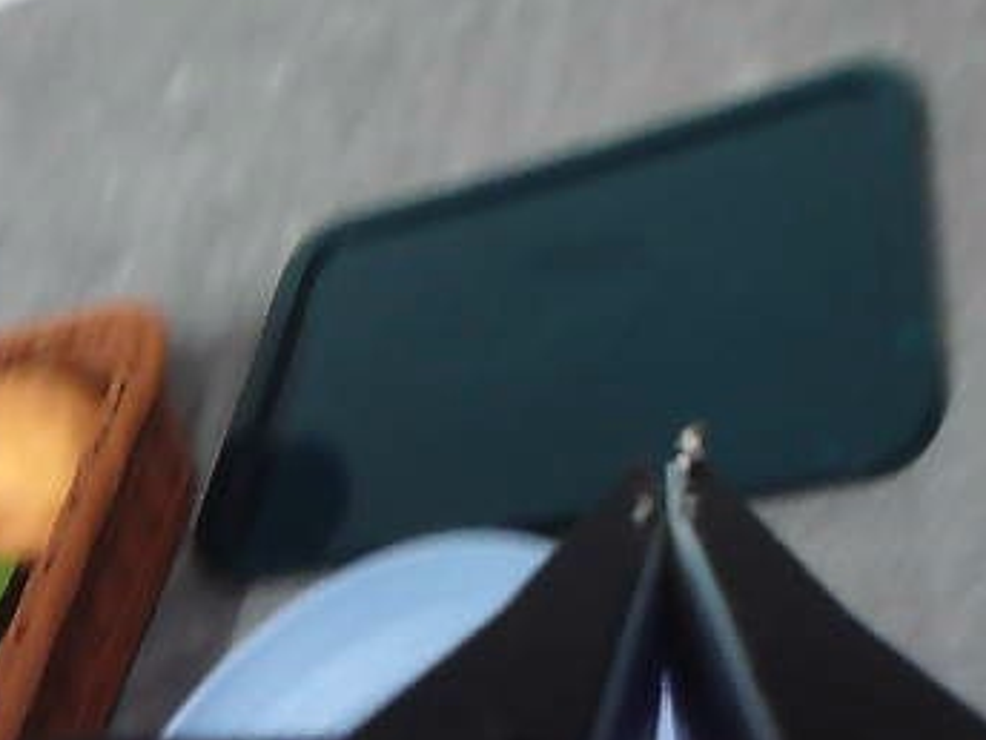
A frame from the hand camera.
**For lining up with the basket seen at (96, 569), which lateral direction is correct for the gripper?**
left

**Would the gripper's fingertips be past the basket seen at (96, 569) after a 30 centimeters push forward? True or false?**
True

